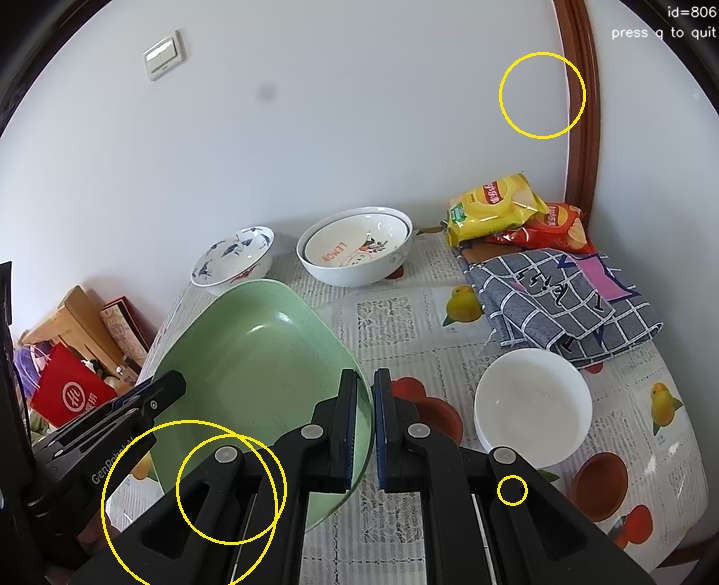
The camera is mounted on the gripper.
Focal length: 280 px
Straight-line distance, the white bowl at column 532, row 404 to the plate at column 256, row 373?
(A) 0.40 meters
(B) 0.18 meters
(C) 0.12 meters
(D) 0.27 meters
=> D
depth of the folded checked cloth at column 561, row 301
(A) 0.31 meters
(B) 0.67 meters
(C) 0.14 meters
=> A
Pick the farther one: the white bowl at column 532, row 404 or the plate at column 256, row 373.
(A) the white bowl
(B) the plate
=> A
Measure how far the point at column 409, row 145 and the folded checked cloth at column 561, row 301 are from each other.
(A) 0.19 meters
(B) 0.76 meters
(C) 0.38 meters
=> C
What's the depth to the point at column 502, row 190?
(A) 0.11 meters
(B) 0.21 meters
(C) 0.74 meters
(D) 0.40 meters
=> D
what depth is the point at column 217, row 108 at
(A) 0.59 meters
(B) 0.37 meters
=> B
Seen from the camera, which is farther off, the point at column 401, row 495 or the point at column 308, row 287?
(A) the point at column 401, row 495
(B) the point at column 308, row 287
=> B
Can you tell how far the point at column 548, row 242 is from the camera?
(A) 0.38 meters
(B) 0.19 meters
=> A
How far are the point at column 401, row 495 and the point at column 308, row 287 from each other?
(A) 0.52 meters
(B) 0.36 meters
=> B
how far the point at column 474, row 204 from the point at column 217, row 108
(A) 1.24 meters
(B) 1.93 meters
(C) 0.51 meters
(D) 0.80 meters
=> C
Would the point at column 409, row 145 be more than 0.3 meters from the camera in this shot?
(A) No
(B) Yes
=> B
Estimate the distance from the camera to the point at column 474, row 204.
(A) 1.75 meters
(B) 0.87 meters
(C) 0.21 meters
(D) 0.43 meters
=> D
